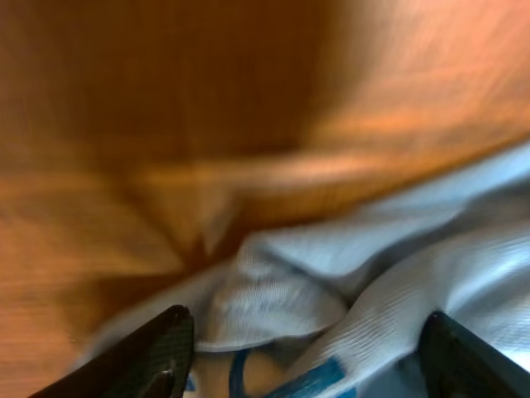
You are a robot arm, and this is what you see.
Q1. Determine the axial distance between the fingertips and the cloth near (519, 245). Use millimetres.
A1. 5 mm more.

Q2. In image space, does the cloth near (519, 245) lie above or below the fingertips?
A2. In the photo, the cloth near (519, 245) is above the fingertips.

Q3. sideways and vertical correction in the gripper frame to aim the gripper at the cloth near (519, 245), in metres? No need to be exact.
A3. The gripper should go 0.05 m right and 0.02 m up.

